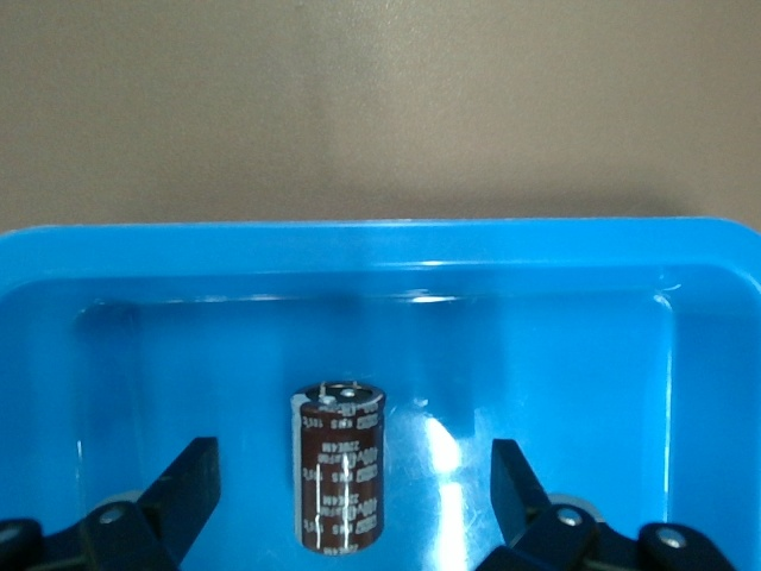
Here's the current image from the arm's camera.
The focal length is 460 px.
wrist camera: gripper needs up or down to point at the capacitor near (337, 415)?
Answer: up
wrist camera: gripper needs up or down to point at the glossy blue tray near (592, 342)?
Answer: up
What forward distance along the gripper's axis separates the fingertips from the glossy blue tray? A rough figure will do.
Answer: roughly 1 cm
Is it a move to the right to line the TCP up with the glossy blue tray? Answer yes or no.
Answer: yes
